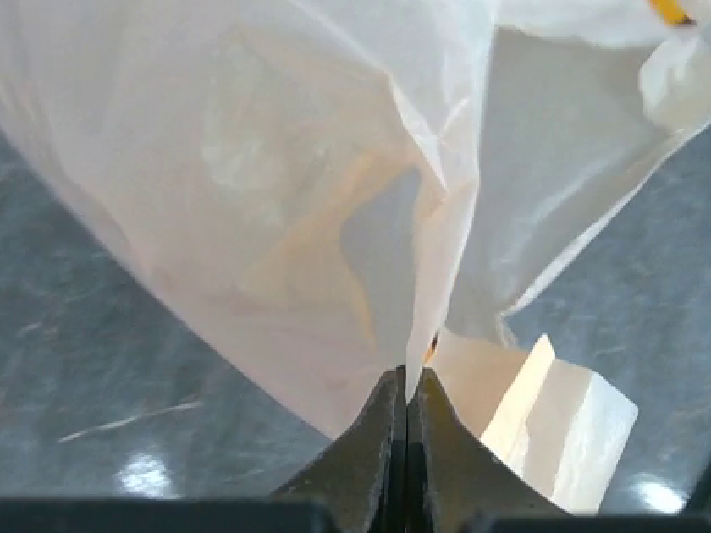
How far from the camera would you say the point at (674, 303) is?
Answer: 42.3 cm
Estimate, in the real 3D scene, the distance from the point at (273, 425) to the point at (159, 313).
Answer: 8.3 cm
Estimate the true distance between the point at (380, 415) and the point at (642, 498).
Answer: 36.5 cm
